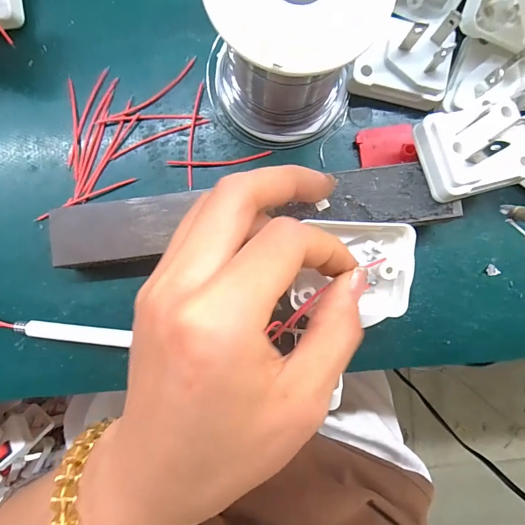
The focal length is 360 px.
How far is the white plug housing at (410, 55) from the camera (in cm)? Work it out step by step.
Edges: (355, 60), (451, 60)
Physical span ≈ 4.7 cm
Span in the image = 451 - 355 = 96 px
Depth = focal length × physical span / span in the image = 360 × 4.7 / 96 = 17.6 cm
